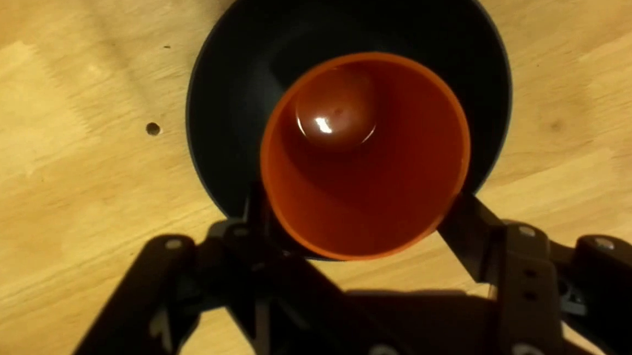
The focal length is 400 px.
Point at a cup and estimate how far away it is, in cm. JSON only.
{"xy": [369, 180], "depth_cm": 20.1}
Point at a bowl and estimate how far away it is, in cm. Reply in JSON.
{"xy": [238, 87], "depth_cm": 24.2}
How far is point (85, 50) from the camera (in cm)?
25.3
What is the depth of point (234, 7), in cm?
18.3
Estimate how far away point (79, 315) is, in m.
0.34
